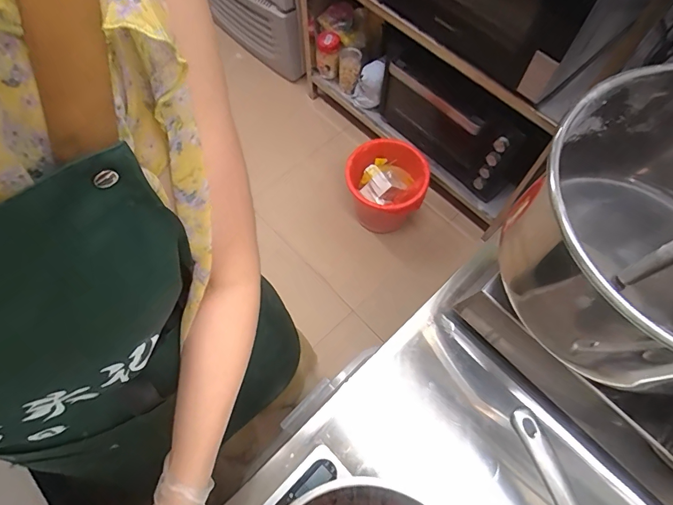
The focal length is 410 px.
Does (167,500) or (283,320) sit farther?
(283,320)

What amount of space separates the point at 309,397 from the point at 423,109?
95.7 cm

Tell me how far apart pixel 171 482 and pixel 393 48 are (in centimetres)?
125.5

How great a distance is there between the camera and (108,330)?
263 mm

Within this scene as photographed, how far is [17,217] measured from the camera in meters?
0.194

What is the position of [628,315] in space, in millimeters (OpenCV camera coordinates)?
(217, 47, 302)

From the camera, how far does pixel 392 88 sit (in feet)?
4.572

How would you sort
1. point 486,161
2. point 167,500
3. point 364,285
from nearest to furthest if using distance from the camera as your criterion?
point 167,500 < point 486,161 < point 364,285

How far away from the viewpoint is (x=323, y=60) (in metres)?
1.598

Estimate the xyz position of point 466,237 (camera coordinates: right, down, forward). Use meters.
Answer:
(0.493, -0.057, 1.549)

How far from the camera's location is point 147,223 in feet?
0.814

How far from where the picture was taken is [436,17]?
1064mm

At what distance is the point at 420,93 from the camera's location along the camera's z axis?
4.195 ft

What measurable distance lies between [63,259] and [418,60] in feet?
3.942

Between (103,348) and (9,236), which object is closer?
(9,236)

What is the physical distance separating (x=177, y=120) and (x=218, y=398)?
0.254 metres

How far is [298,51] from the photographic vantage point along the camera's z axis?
1658 mm

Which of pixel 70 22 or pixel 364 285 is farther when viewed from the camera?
pixel 364 285

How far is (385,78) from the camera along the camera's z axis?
4.588 ft

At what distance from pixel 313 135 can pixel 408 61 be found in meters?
0.642

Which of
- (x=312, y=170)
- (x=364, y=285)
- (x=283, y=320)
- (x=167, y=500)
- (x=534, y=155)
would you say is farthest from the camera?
(x=312, y=170)

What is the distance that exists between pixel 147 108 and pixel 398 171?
1.267 m

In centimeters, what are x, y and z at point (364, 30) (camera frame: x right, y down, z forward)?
(11.2, -87.0, 162.7)
